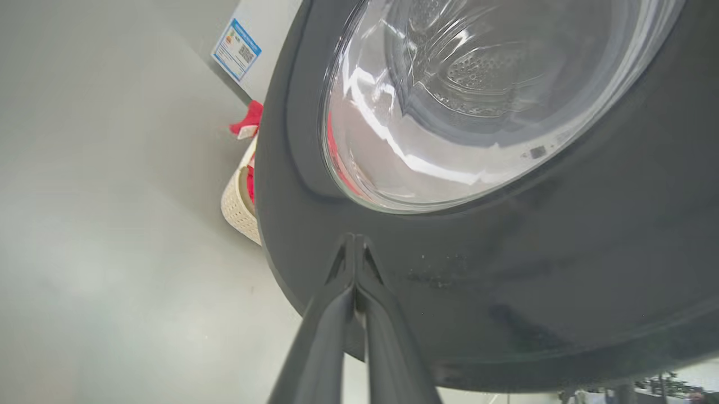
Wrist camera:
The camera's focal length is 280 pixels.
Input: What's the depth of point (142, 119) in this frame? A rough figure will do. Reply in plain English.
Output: Point (142, 119) is at a depth of 0.47 meters.
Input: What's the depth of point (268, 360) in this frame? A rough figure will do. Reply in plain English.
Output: Point (268, 360) is at a depth of 0.48 meters.
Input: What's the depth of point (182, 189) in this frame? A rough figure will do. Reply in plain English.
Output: Point (182, 189) is at a depth of 0.48 meters.
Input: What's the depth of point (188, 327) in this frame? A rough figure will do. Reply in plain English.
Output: Point (188, 327) is at a depth of 0.42 meters.
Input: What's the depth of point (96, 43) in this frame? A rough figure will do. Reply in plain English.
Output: Point (96, 43) is at a depth of 0.45 meters.
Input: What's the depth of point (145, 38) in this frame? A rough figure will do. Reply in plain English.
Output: Point (145, 38) is at a depth of 0.51 meters.
